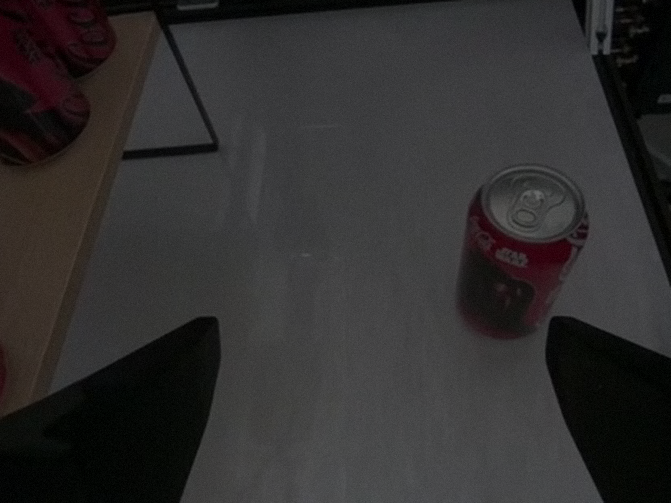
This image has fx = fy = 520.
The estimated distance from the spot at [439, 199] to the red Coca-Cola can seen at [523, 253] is 17 cm.
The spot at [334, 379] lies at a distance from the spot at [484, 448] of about 11 cm.
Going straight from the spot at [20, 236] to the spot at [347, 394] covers 22 cm.
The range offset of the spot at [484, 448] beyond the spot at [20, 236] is 6 cm.
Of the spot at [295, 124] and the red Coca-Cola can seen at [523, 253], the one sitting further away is the spot at [295, 124].
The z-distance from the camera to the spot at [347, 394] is 36 cm.
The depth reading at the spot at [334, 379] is 37 cm.
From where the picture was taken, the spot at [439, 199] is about 44 cm away.
